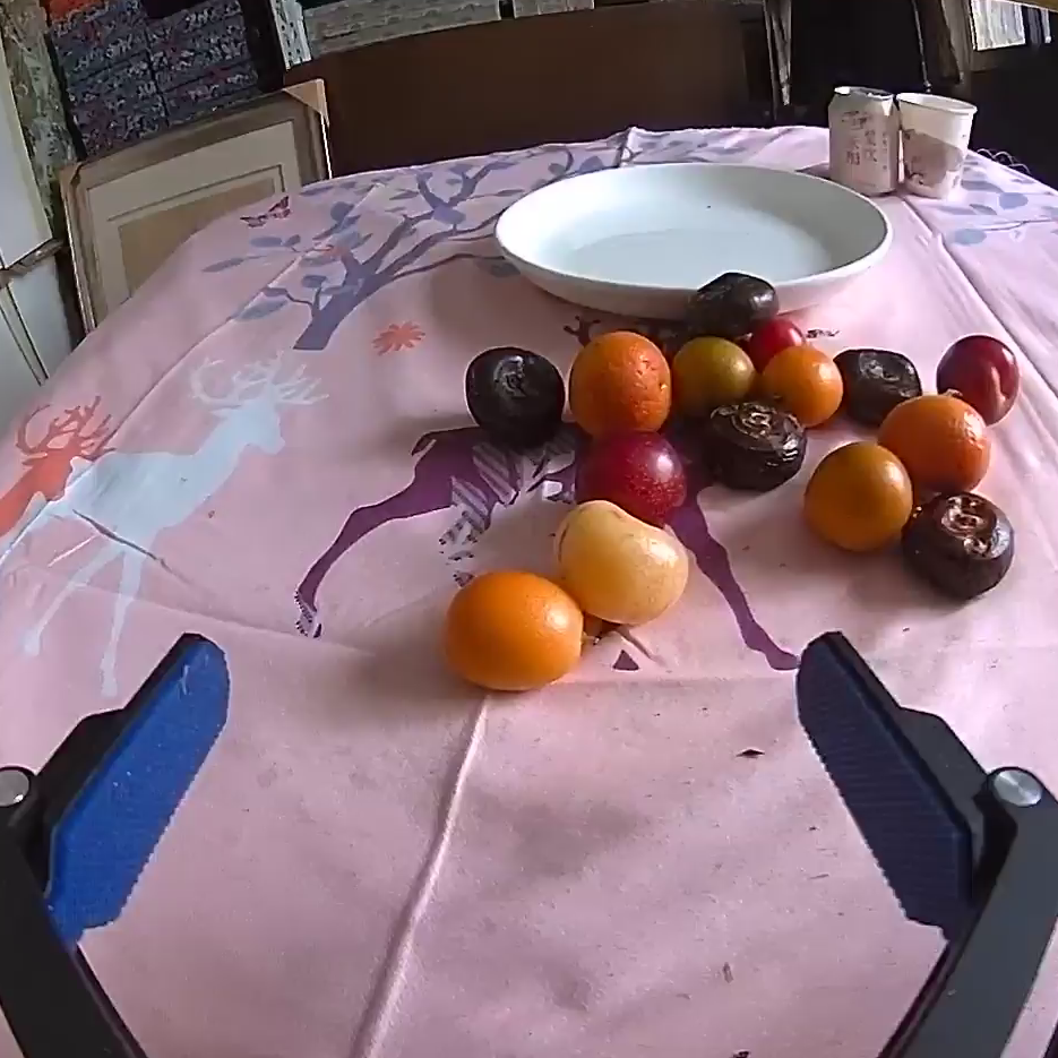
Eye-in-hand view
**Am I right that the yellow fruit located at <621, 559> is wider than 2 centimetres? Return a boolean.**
true

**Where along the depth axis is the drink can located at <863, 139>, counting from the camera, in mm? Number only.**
491

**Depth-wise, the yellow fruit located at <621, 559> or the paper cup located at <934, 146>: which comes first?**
yellow fruit

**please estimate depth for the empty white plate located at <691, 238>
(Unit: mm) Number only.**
457

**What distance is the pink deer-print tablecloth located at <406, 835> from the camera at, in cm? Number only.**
17

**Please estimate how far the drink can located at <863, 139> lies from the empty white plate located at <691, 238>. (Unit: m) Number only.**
0.21

